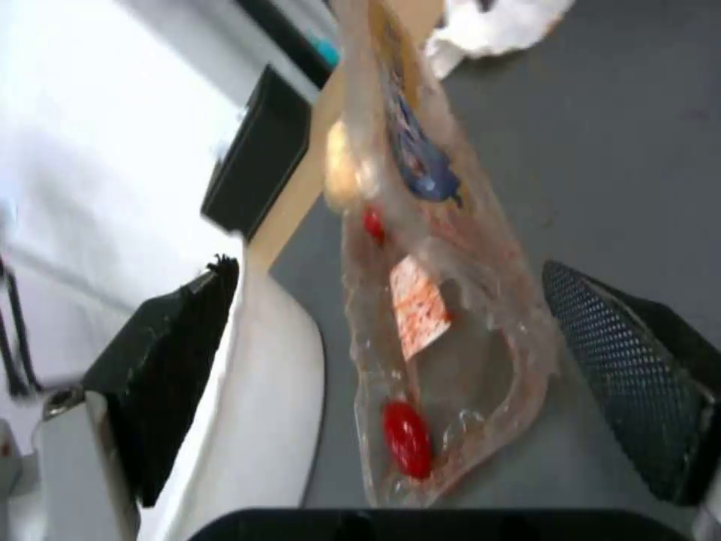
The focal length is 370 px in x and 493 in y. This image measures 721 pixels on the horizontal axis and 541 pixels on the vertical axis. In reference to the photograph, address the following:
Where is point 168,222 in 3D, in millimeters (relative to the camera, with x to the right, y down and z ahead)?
(-413, -76, 774)

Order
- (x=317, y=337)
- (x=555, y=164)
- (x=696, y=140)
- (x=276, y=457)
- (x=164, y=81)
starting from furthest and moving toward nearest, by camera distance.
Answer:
(x=164, y=81)
(x=317, y=337)
(x=276, y=457)
(x=555, y=164)
(x=696, y=140)

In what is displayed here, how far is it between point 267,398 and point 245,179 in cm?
42.0

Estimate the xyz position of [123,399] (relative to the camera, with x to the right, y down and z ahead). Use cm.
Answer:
(-4.6, 1.9, 7.0)

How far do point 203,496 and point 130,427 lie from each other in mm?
158

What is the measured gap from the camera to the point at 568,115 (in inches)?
7.75

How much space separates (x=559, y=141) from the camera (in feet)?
0.640

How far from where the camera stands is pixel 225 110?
66.4 centimetres

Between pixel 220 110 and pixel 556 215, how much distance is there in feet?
2.069

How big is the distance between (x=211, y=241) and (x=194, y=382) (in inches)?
30.45

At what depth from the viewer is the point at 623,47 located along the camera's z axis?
0.183 metres

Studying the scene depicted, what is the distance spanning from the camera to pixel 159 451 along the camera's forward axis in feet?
0.261

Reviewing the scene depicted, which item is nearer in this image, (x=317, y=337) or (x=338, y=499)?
(x=338, y=499)

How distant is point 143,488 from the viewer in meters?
0.075

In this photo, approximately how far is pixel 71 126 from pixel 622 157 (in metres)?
0.824

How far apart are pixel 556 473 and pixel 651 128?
11.9 centimetres

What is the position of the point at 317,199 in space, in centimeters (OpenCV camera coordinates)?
(-5.7, -6.7, 46.7)

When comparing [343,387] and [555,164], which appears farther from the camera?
[343,387]

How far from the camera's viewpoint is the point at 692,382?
0.069 meters

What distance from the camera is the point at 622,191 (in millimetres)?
159

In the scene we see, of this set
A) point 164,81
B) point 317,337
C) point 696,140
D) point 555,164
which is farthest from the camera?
point 164,81

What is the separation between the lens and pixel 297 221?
1.632ft

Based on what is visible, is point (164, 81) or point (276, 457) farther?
point (164, 81)
